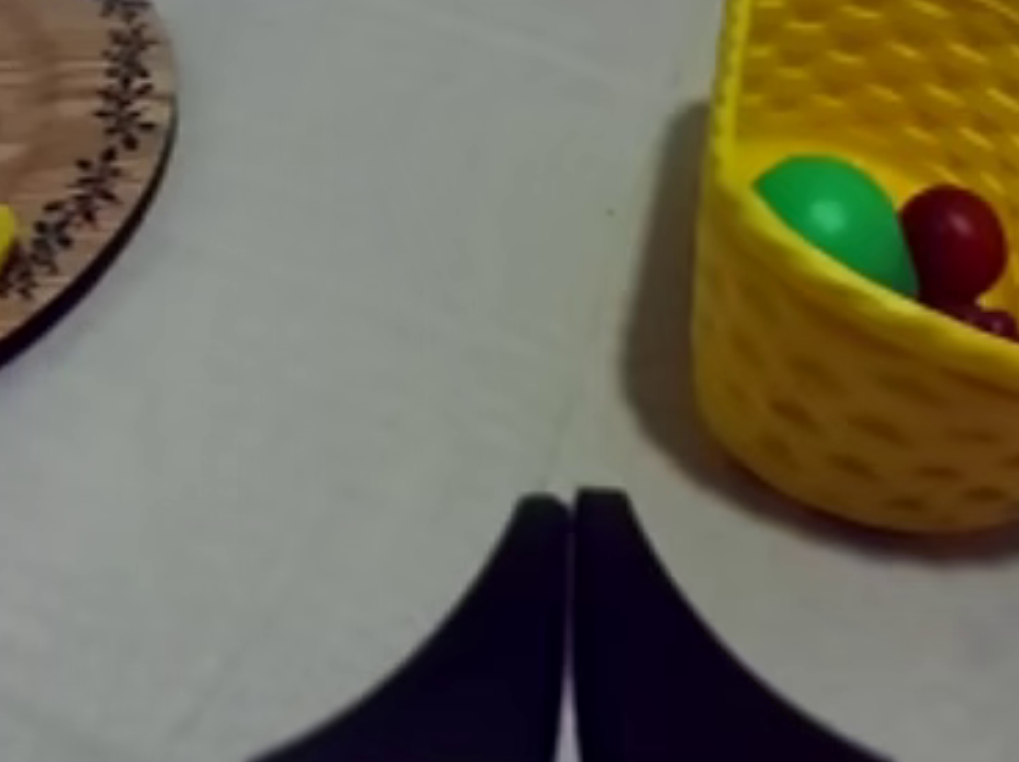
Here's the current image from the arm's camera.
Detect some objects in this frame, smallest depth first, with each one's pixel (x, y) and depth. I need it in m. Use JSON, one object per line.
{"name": "green ball", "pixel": [835, 205], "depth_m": 0.349}
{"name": "red ball", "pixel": [954, 236], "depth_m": 0.369}

